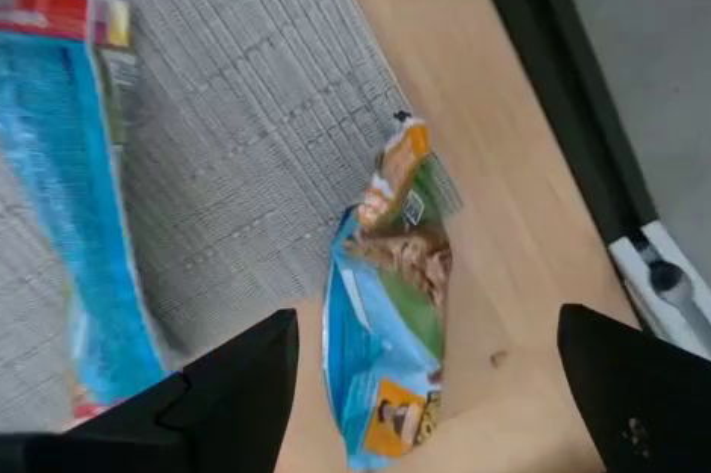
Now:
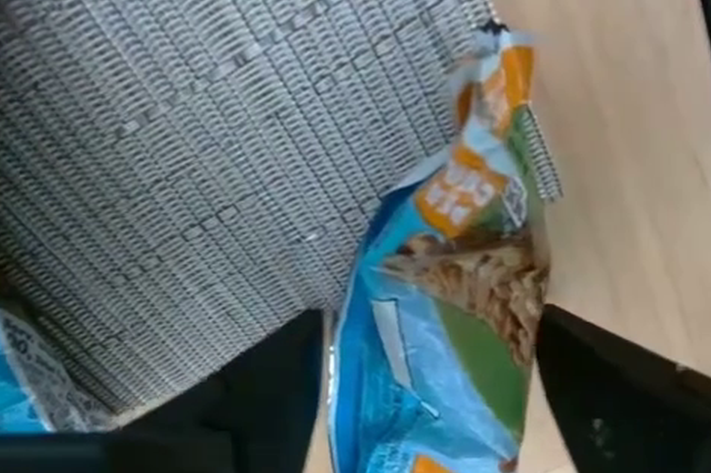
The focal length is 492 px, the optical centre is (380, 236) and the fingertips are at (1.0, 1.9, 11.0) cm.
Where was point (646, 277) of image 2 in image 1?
[529, 258]
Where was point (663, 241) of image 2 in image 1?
[536, 235]
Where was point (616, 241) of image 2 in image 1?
[505, 236]
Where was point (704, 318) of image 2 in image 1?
[574, 285]
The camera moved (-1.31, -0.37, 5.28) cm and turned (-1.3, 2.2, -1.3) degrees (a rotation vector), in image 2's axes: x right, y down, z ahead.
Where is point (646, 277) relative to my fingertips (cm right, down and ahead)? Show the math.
Same point in image 1: (529, 258)
Lens distortion: small
Corrected for the turn = (529, 258) rotated by (1.3, -2.2, 1.3) degrees = (508, 250)
Disparity in x = 508 - 646 = -138 px
Pixels from centre = 508 - 380 = 128 px
Depth = (focal length · move right - pixels from centre · move ahead) / disparity = (492 · (-1.31) - 128 · 5.28) / (-138) = (-644.52 - 675.84) / (-138) = -1320.36 / (-138) = 9.6 cm
Right of the camera = (x - centre x) · depth / focal length = (646 - 380) · 9.6 / 492 = 5.2 cm
Down from the camera = (y - centre y) · depth / focal length = (277 - 236) · 9.6 / 492 = 0.8 cm
From the fingertips = (right, down, depth) - fingertips = (5.2, 0.8, 9.6) - (1.0, 1.9, 11.0) = (4.2, -1.1, -1.4) cm
Is that point where the fingertips would close? maybe
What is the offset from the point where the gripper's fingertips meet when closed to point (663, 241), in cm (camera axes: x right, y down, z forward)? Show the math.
Same point in image 1: (536, 235)
Lens distortion: small
Corrected for the turn = (536, 235) rotated by (1.3, -2.2, 1.3) degrees = (516, 227)
Disparity in x = 516 - 663 = -147 px
Pixels from centre = 516 - 380 = 136 px
Depth = (focal length · move right - pixels from centre · move ahead) / disparity = (492 · (-1.31) - 136 · 5.28) / (-147) = (-644.52 - 718.08) / (-147) = -1362.6 / (-147) = 9.3 cm
Right of the camera = (x - centre x) · depth / focal length = (663 - 380) · 9.3 / 492 = 5.3 cm
Down from the camera = (y - centre y) · depth / focal length = (241 - 236) · 9.3 / 492 = 0.1 cm
From the fingertips = (right, down, depth) - fingertips = (5.3, 0.1, 9.3) - (1.0, 1.9, 11.0) = (4.3, -1.8, -1.7) cm
Is that point where the fingertips would close? no
